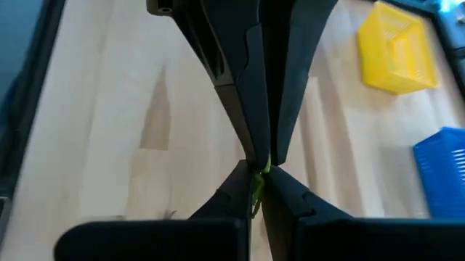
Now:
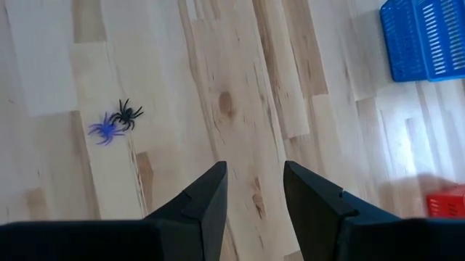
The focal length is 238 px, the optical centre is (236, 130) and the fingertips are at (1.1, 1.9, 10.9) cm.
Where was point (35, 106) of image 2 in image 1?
[87, 205]
